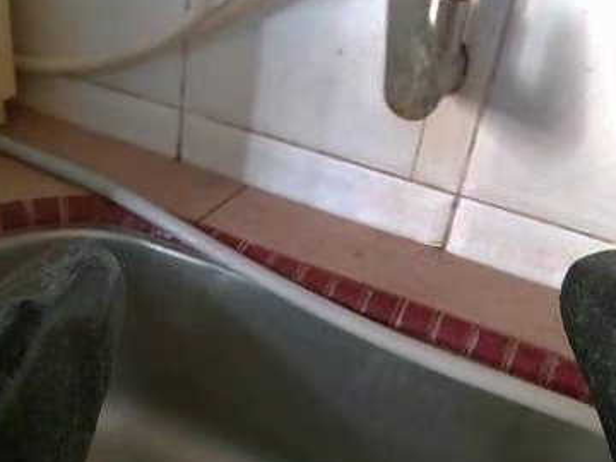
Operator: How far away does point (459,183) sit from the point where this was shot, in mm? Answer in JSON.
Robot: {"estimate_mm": 394}
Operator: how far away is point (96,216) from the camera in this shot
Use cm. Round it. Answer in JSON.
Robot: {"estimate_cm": 40}
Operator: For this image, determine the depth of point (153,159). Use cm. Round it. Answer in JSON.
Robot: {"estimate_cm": 46}
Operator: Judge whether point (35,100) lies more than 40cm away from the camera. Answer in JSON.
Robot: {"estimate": true}
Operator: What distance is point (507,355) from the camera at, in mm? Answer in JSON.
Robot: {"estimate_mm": 337}
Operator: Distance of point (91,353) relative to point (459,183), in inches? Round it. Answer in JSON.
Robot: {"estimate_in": 13}
